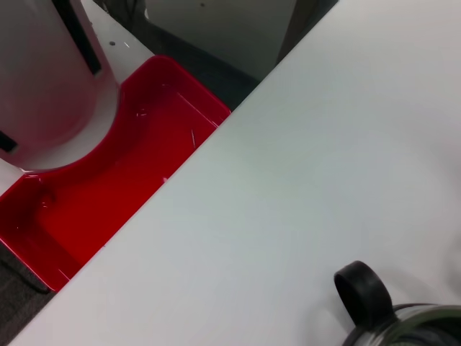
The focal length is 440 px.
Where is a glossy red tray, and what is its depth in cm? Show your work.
Position in the image: (109, 195)
Endpoints: (17, 256), (192, 77)
Apparent span = sqrt((192 - 17)**2 + (256 - 77)**2) = 250 px
True span ~ 36.9 cm
Depth = focal length * true span / apparent span = 440 * 36.9 / 250 = 64.9 cm
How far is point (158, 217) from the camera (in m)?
0.21
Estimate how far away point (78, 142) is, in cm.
64.3
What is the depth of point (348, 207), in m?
0.21
